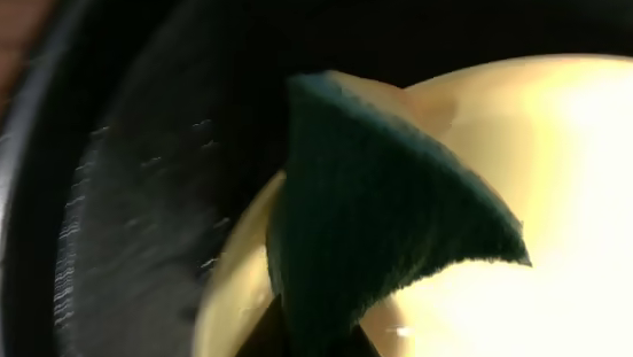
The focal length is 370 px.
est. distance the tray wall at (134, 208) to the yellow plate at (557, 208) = 12.8 centimeters.
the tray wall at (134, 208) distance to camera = 11.2 centimeters.
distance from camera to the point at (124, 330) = 12.0 centimeters.
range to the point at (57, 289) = 11.6 centimeters.
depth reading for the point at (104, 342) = 12.1 centimeters.
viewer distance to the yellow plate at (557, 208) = 11.2 centimeters.
